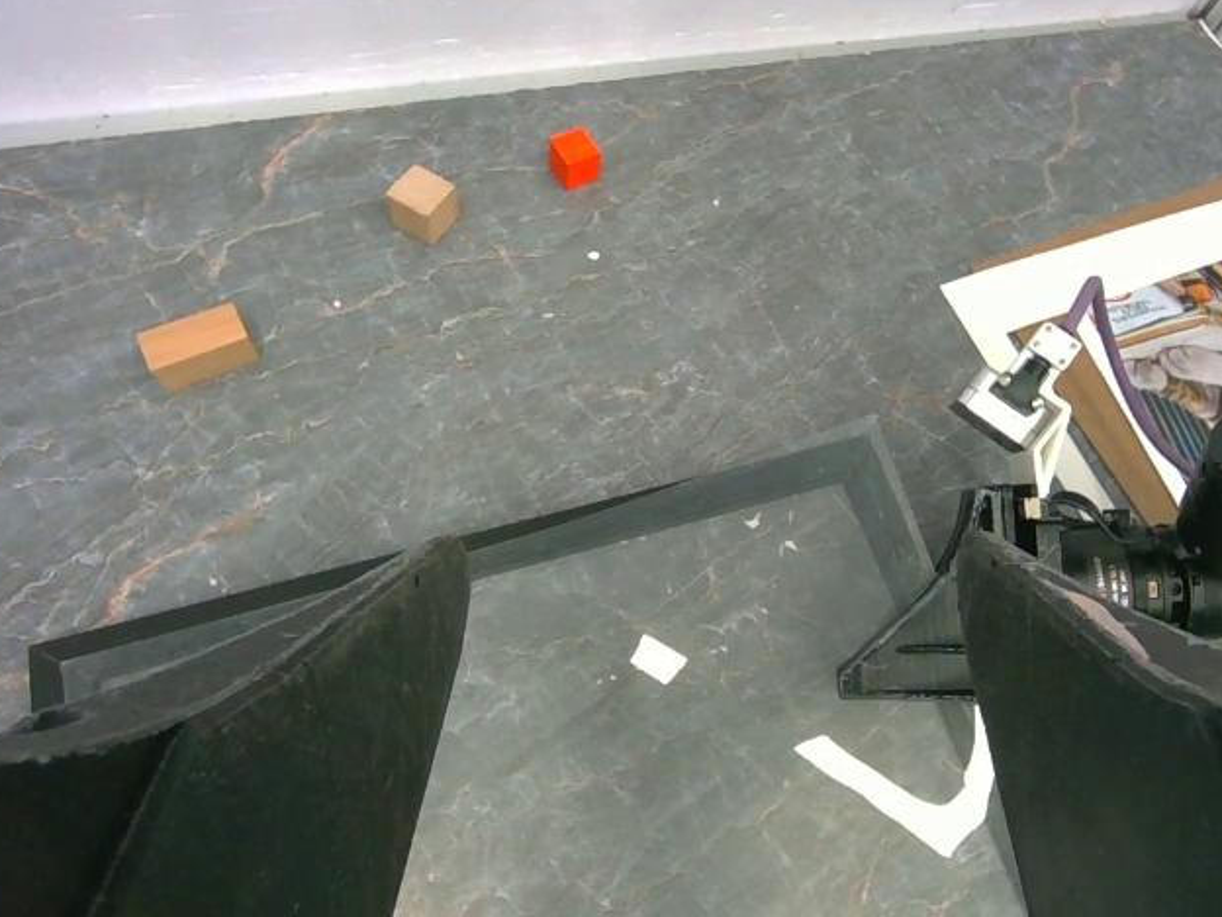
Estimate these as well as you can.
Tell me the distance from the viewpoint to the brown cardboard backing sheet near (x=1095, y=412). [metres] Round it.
0.56 m, roughly.
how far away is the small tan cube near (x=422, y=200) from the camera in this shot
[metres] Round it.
Maybe 0.50 m.
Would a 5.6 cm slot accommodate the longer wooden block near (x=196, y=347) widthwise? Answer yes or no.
yes
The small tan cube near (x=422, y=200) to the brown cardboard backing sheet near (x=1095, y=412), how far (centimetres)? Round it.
About 45 cm apart.
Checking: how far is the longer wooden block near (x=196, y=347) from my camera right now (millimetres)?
About 444 mm from the camera.
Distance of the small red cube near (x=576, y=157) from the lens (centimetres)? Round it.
About 55 cm.
